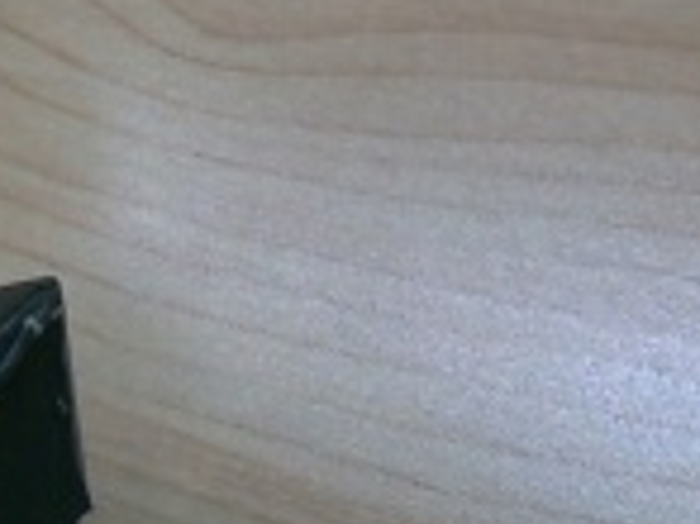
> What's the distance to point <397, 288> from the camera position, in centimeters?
Roughly 11.8 centimeters.
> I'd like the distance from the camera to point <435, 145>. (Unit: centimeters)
Roughly 12.4 centimeters.
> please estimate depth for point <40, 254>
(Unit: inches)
Point <40, 254> sits about 5.2 inches away.
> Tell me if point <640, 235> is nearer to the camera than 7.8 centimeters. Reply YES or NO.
NO
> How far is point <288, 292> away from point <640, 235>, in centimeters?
approx 4.1 centimeters
